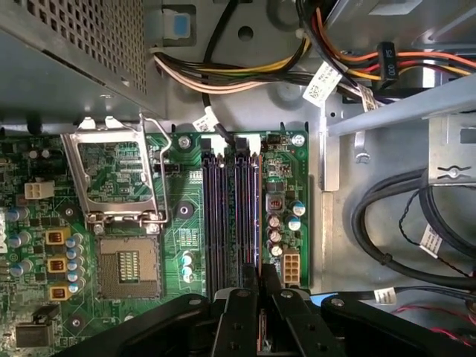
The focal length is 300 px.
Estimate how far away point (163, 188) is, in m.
0.17
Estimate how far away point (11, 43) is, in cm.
6.5
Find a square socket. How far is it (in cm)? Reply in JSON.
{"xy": [130, 268], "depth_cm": 19.2}
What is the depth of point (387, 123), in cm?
11.7
